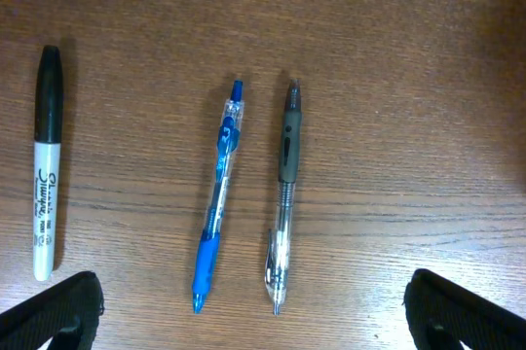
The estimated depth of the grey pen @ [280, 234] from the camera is 190 millimeters.
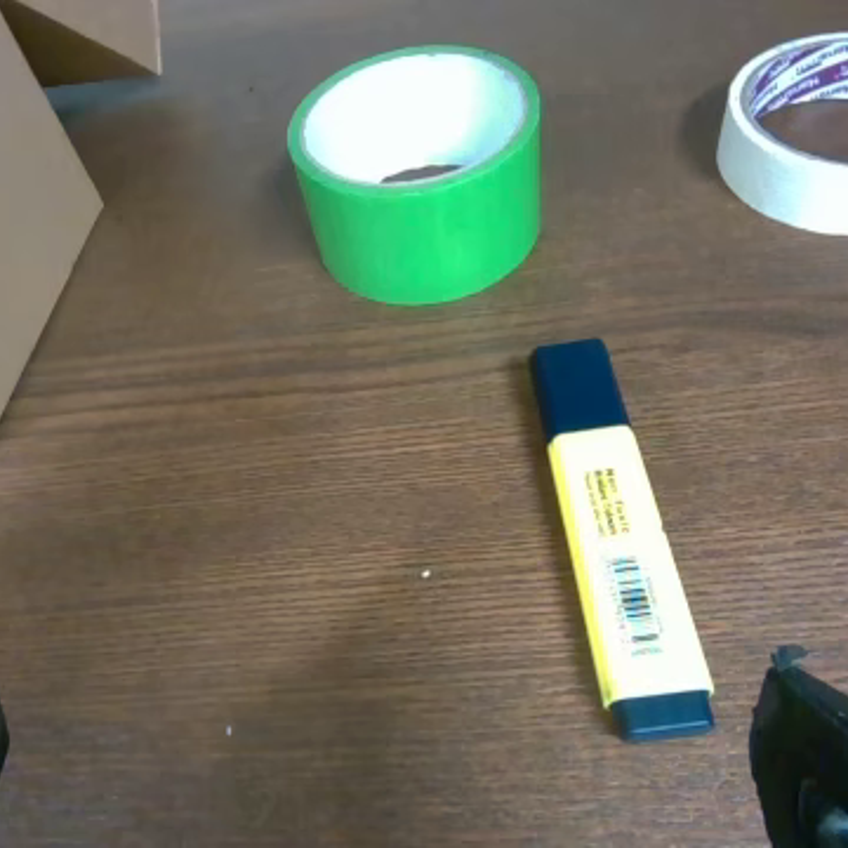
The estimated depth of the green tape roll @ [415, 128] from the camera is 308 millimeters.
